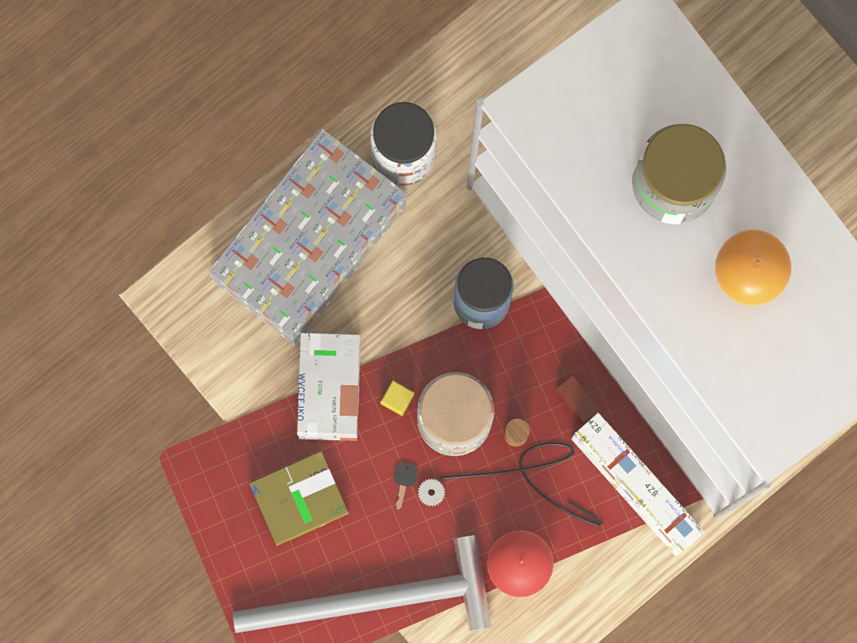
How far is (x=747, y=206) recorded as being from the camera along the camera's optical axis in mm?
3171

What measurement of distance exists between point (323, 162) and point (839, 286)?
2.349ft

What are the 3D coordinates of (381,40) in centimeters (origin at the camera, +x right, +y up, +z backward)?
(-7.0, 41.7, -453.8)

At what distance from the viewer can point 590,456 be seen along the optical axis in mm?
3616

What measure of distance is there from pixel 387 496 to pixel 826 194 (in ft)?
2.109

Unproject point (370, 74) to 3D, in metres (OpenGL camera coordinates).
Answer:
(-0.086, 0.365, -4.532)

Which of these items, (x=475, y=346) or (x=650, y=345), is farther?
(x=475, y=346)

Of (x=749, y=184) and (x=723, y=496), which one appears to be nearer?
(x=749, y=184)

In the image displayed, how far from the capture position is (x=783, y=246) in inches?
122.57

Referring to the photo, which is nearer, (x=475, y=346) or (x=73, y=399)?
(x=475, y=346)

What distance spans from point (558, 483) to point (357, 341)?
29.9 cm

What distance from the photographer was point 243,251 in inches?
141.04

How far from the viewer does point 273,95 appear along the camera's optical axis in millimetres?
4527

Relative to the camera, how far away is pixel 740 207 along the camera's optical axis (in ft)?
10.402

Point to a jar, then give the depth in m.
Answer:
[678, 173], 3.062 m

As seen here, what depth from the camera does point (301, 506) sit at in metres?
3.615

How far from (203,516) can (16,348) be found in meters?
0.923

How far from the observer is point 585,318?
12.002ft
